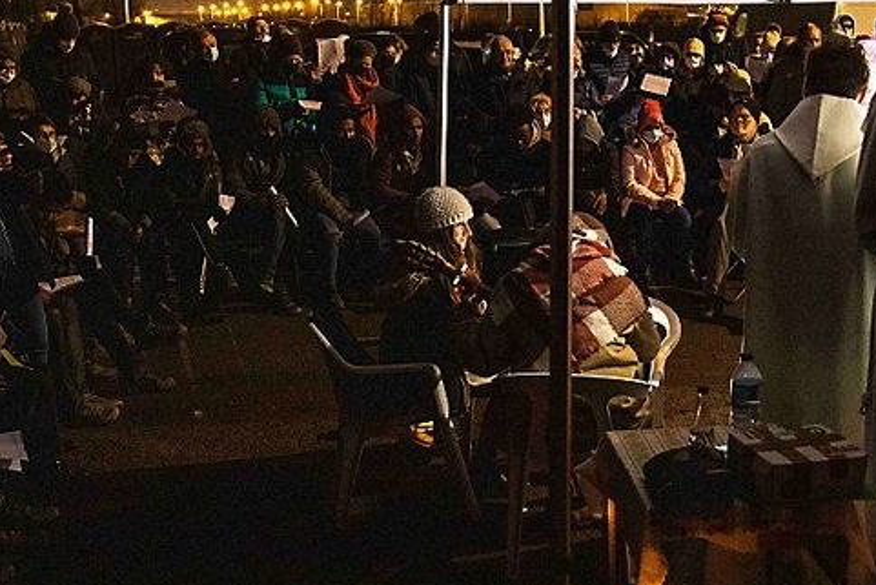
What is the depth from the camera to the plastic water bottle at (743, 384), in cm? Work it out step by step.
Edges: (745, 354), (745, 422)
Physical size across the view ≈ 23.1 cm
Apparent size = 422 - 354 = 68 px
Focal length ≈ 1210 px
Depth = focal length × physical size / apparent size = 1210 × 23.1 / 68 = 411.0 cm
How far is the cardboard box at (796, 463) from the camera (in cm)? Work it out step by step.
Edges: (727, 460), (866, 470)
Physical size across the view ≈ 39.1 cm
Apparent size = √((866 - 727)² + (470 - 460)²) = 139 px
Depth = focal length × physical size / apparent size = 1210 × 39.1 / 139 = 340.4 cm
